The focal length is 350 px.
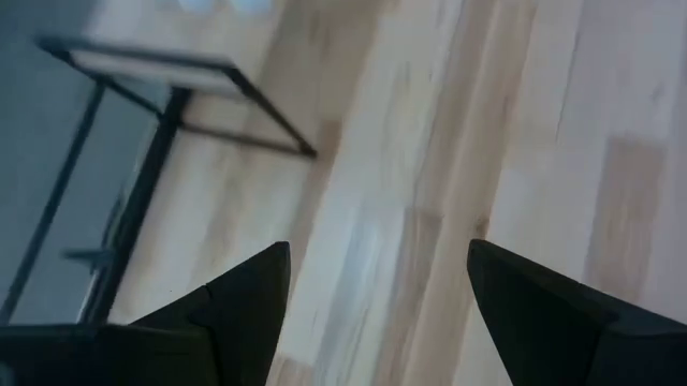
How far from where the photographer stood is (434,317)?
0.333 meters

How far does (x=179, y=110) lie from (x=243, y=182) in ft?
0.469

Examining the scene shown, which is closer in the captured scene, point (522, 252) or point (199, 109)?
point (522, 252)

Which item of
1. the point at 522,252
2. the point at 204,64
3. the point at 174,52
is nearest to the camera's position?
the point at 204,64

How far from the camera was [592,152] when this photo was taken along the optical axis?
331 mm

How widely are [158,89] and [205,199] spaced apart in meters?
0.151

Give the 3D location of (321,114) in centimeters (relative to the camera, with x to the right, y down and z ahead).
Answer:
(-3.0, -9.8, 41.3)

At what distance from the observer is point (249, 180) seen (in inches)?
16.38

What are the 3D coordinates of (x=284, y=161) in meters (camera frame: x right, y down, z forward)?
(-0.073, -0.042, 0.411)

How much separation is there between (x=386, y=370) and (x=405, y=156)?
0.217m

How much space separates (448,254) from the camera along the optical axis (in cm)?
34.3

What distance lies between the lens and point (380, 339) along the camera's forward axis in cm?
34.1

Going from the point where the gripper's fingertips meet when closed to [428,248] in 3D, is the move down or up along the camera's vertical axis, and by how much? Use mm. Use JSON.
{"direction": "down", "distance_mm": 33}

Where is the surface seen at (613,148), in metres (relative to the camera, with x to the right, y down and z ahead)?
(0.254, -0.046, 0.328)

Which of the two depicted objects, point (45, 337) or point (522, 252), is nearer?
point (45, 337)

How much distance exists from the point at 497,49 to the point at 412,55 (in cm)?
9.2

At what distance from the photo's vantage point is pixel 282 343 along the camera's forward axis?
36.5 centimetres

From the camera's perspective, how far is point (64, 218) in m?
0.467

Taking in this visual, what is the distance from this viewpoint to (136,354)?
0.137 ft

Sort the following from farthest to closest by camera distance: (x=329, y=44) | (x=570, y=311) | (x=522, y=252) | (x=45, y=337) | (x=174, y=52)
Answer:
1. (x=329, y=44)
2. (x=522, y=252)
3. (x=174, y=52)
4. (x=570, y=311)
5. (x=45, y=337)

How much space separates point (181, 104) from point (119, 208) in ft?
0.512

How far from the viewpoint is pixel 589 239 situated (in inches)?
12.42

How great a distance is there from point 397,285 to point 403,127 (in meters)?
0.171

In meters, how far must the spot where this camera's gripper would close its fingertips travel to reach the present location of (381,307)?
0.256

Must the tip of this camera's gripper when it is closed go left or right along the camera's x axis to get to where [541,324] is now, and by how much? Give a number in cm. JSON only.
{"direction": "right", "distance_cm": 3.0}

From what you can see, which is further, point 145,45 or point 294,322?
point 294,322

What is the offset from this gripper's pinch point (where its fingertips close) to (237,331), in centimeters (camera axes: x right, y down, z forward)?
(-3.2, 0.8, -4.1)
